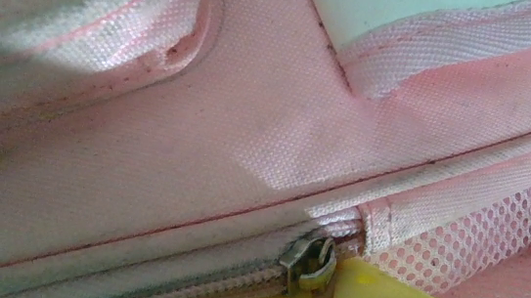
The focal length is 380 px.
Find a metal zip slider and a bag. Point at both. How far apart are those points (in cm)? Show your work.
Metal zip slider: at (309, 262), depth ~ 7.7 cm
Bag: at (161, 200), depth ~ 7.1 cm
Gap across the image ~ 3.1 cm
Depth gap = 7.7 - 7.1 = 0.6 cm
Total distance = sqrt(gap across the image**2 + depth gap**2) = sqrt(3.1**2 + 0.6**2) = 3.2 cm
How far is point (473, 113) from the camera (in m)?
0.09
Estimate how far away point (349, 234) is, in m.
0.08
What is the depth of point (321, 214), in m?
0.08
